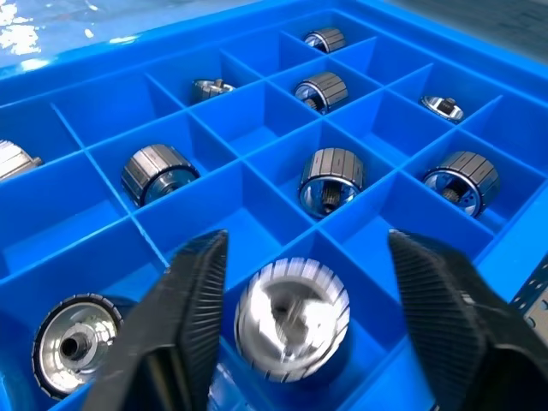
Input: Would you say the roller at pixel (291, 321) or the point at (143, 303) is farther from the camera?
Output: the roller at pixel (291, 321)
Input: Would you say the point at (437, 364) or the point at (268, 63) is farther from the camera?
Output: the point at (268, 63)
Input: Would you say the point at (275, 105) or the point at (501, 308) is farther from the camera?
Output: the point at (275, 105)
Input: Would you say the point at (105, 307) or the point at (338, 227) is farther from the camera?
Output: the point at (338, 227)
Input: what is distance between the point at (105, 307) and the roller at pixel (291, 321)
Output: 6.6 centimeters
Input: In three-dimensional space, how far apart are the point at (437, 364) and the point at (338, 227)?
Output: 8.5 centimeters
